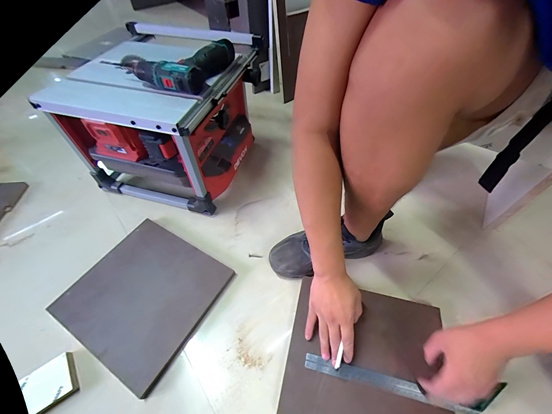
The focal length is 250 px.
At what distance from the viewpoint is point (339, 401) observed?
448 millimetres

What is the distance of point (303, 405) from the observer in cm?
44.1

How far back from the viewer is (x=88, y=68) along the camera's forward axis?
606 millimetres

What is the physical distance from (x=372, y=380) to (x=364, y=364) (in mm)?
28

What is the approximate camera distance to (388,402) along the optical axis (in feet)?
1.475

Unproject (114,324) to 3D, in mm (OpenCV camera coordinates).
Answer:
(-340, 247, 525)

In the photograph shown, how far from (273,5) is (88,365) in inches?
45.34

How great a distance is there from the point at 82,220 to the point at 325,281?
695 mm

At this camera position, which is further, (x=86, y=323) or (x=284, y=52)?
(x=284, y=52)

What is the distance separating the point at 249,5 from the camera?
3.027ft

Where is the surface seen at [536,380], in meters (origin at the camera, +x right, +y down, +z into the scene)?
(0.467, 0.312, 0.448)

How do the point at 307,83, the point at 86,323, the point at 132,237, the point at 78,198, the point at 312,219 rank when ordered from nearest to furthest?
the point at 307,83, the point at 312,219, the point at 86,323, the point at 132,237, the point at 78,198

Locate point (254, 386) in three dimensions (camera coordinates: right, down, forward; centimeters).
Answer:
(-4.0, 34.0, 47.5)

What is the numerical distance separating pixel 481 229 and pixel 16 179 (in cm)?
142.8

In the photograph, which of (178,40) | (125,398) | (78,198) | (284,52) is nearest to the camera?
(125,398)

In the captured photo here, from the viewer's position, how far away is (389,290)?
57.8cm

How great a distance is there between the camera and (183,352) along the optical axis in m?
0.503

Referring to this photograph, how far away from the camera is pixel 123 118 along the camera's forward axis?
0.503 m

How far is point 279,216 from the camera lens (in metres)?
0.716

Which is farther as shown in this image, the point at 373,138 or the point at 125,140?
the point at 125,140

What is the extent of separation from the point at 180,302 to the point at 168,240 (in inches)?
6.54

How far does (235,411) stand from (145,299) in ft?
0.957

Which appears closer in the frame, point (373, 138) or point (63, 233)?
point (373, 138)
